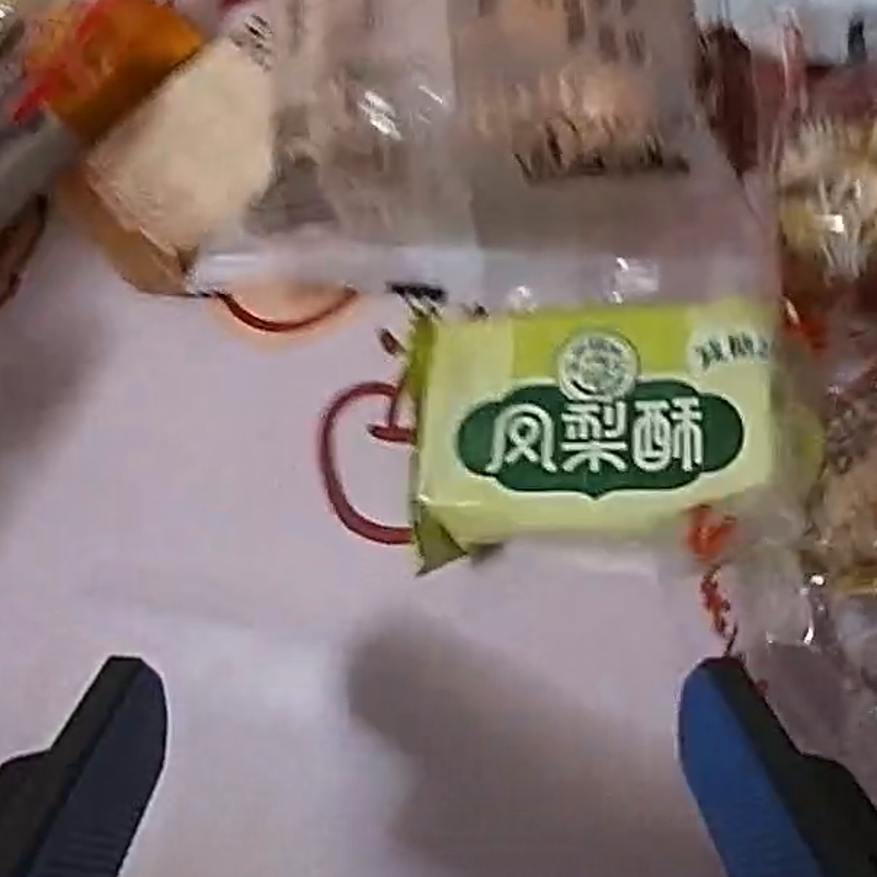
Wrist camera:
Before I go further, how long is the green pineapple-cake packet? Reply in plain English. The length of the green pineapple-cake packet is about 6 cm.
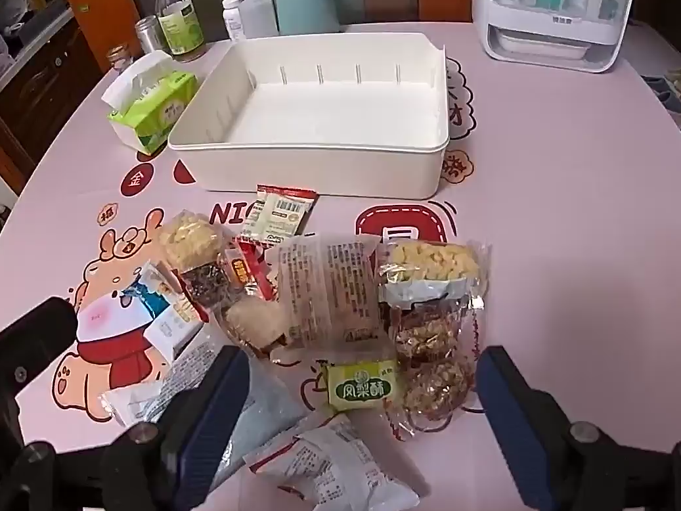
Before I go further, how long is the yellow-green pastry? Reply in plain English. The length of the yellow-green pastry is about 6 cm.
